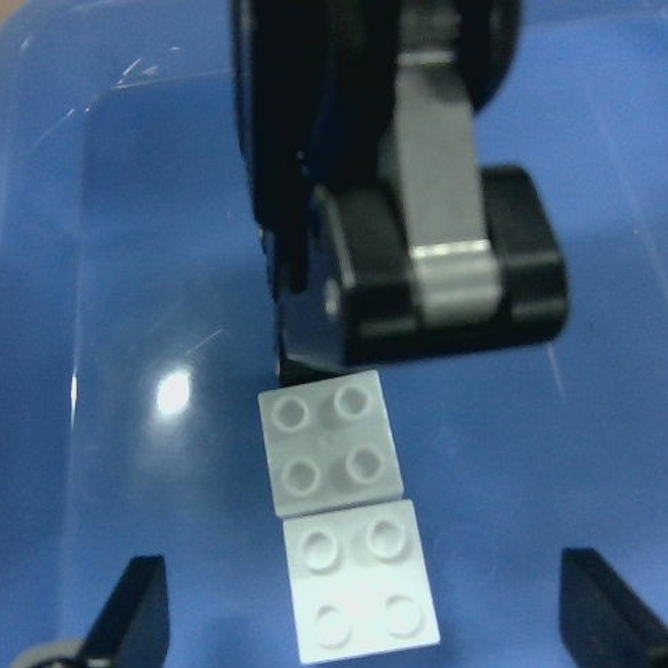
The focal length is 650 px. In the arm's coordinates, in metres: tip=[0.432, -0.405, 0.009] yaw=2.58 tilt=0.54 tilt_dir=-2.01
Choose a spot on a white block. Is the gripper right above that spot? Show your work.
White block: pixel (359, 585)
Going straight down, the gripper lands at: (359, 567)
Error right in the image ≈ 0.001 m
Error up in the image ≈ -0.005 m
Image right, in the arm's axes = (cos(yaw), sin(yaw)) = (cos(2.58), sin(2.58)) = (-0.846, 0.533)
Image up, in the arm's axes = (-sin(yaw), cos(yaw)) = (-0.533, -0.846)
Move = error right * image right + error up * image up = 0.001 * (-0.846, 0.533) + (-0.005) * (-0.533, -0.846) = (0.002, 0.005) m
Target = tip + move = (0.432, -0.405) + (0.002, 0.005) = (0.434, -0.400) m
Distance to move = sqrt(0.002^2 + 0.005^2) = 0.005 m
Lined up (within 0.02 m)? 0.005 < 0.02, so yes
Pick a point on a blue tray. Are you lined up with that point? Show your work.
Blue tray: pixel (106, 284)
Going straight down, the gripper lands at: (359, 567)
Error right in the image ≈ -0.077 m
Error up in the image ≈ 0.087 m
Image right, in the arm's axes = (cos(yaw), sin(yaw)) = (cos(2.58), sin(2.58)) = (-0.846, 0.533)
Image up, in the arm's axes = (-sin(yaw), cos(yaw)) = (-0.533, -0.846)
Move = error right * image right + error up * image up = -0.077 * (-0.846, 0.533) + 0.087 * (-0.533, -0.846) = (0.019, -0.115) m
Target = tip + move = (0.432, -0.405) + (0.019, -0.115) = (0.451, -0.520) m
Distance to move = sqrt(0.019^2 + (-0.115)^2) = 0.117 m
Lined up (within 0.02 m)? 0.117 >= 0.02, so no
